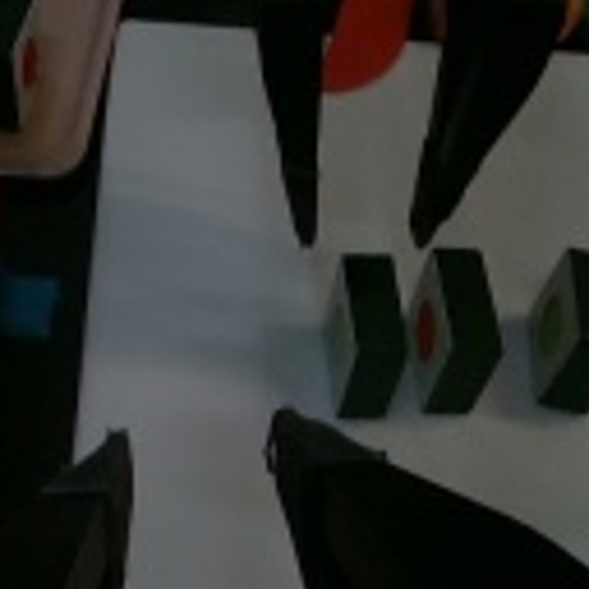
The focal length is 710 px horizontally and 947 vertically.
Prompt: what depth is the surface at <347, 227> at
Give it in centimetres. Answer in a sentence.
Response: Looking through the camera, the surface at <347, 227> is about 33.0 centimetres away.

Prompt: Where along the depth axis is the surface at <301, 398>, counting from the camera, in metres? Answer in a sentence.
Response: The z-distance from the camera to the surface at <301, 398> is 0.286 metres.

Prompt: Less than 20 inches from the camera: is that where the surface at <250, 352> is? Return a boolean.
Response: True

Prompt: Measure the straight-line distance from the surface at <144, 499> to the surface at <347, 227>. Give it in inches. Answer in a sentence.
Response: The surface at <144, 499> and the surface at <347, 227> are 5.3 inches apart.

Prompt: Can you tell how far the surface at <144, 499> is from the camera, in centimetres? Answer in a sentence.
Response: Relative to the camera, the surface at <144, 499> sits at a depth of 25.5 centimetres.

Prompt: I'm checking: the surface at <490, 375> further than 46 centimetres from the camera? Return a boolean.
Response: False

